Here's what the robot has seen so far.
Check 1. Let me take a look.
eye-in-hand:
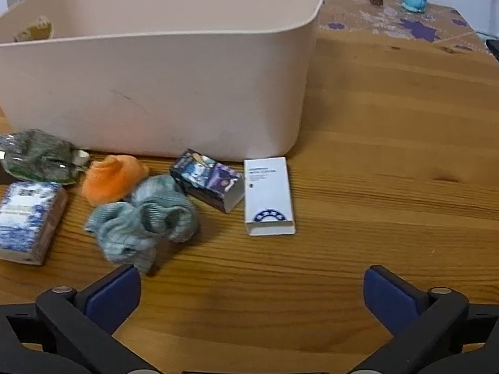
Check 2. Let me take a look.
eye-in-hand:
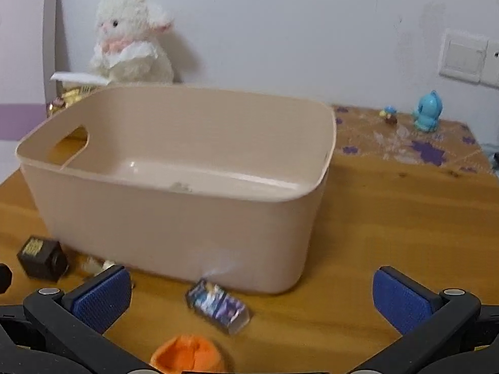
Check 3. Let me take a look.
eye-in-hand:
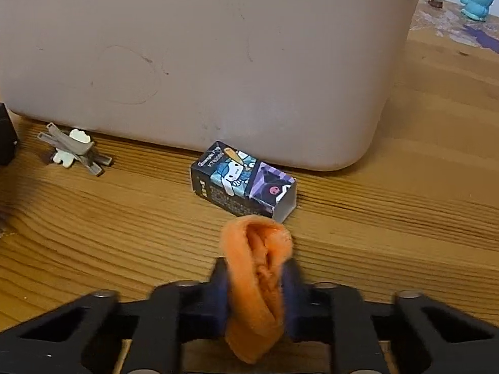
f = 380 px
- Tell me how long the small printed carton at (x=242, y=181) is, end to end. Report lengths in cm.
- about 5.5 centimeters
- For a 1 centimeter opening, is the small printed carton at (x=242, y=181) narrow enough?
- no
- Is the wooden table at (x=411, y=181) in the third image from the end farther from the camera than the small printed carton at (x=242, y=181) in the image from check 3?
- yes
